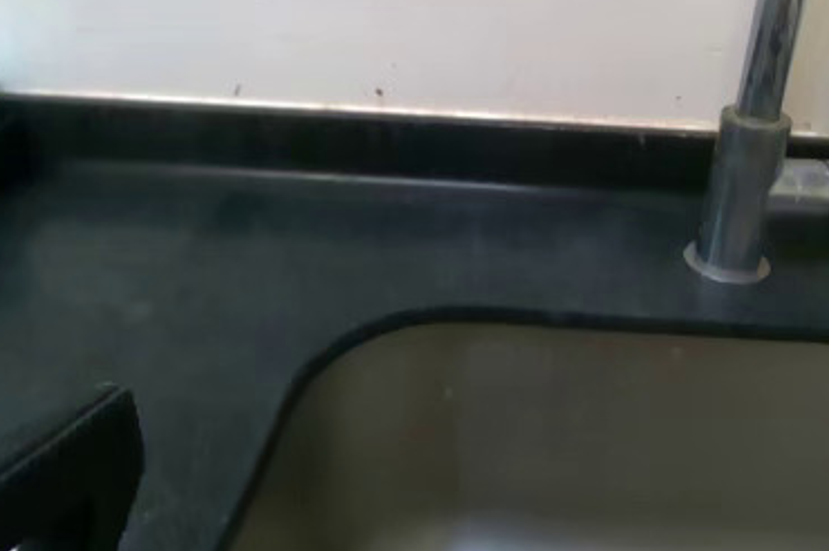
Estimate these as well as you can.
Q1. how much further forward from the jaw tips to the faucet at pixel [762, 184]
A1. Roughly 257 mm.

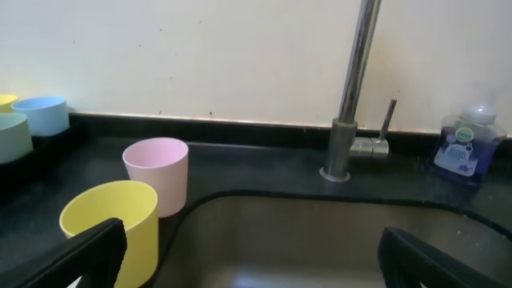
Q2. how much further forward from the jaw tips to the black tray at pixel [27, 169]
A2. Roughly 202 mm.

